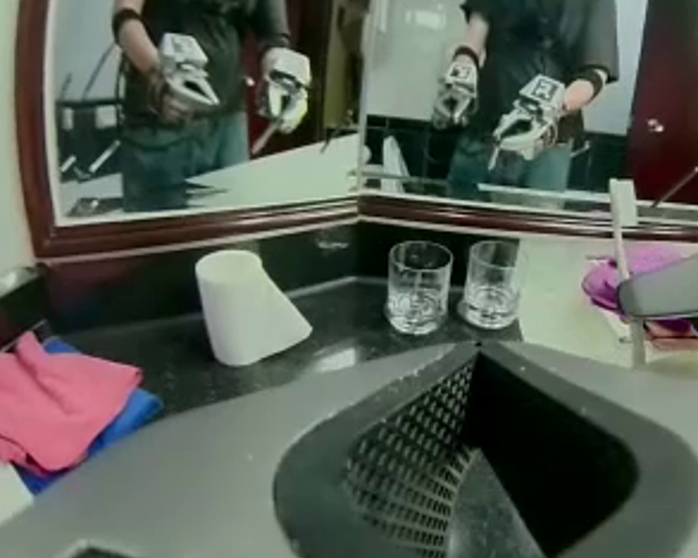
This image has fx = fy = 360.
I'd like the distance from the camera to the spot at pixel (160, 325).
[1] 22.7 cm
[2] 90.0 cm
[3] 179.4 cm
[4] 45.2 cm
4
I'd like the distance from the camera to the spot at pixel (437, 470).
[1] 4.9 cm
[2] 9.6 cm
2
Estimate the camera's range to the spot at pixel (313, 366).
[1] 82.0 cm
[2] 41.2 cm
2
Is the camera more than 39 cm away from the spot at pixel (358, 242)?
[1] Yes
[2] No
1
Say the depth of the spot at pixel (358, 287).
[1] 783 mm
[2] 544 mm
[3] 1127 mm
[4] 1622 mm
2
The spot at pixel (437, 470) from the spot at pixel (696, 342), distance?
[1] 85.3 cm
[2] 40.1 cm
2
